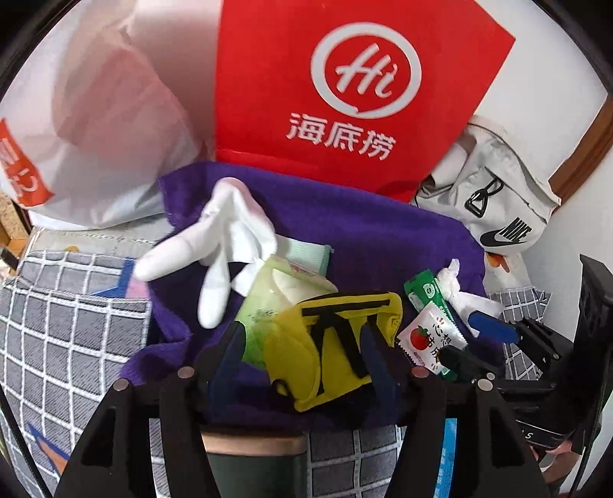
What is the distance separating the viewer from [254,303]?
0.149 metres

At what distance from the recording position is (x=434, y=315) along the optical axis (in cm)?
20.9

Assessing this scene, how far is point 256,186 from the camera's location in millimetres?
211

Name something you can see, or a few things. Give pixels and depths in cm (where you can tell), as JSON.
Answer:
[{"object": "pale green wipes pack", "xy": [275, 291], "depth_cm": 15.1}, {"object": "yellow mesh pouch", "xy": [337, 349]}, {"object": "purple towel", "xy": [375, 245], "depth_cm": 24.5}, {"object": "red paper bag", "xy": [345, 96], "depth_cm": 14.6}, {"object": "white glove", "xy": [225, 245], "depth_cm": 16.9}]

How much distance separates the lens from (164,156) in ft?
0.537

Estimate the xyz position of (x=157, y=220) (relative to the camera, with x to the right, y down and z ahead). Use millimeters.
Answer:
(-146, -46, 201)

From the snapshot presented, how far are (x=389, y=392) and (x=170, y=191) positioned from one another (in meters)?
0.201

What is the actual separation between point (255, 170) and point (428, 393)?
217 millimetres

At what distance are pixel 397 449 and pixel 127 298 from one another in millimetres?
276

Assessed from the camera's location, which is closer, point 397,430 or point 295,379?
point 295,379

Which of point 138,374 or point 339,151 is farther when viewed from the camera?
point 339,151

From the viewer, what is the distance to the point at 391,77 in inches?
4.95

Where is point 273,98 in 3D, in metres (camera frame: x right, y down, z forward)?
(-0.023, -0.132, 0.149)

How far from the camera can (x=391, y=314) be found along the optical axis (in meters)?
0.170

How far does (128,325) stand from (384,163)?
10.84 inches

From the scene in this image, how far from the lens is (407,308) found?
0.218 meters

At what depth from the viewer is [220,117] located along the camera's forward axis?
16.4 cm
